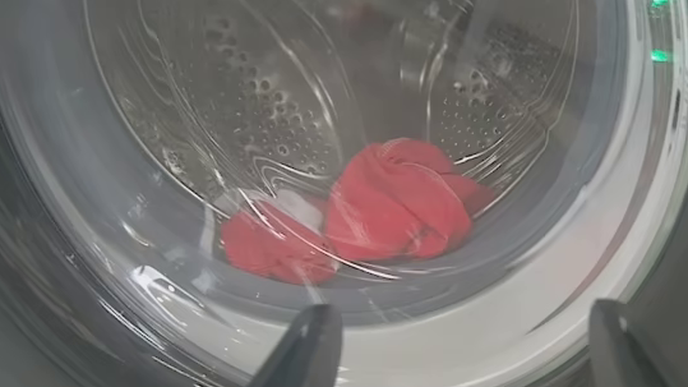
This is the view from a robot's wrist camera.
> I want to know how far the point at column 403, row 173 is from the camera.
419 millimetres
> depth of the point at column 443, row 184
411 millimetres
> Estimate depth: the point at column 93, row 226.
377 millimetres
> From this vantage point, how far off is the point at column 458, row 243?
399 millimetres
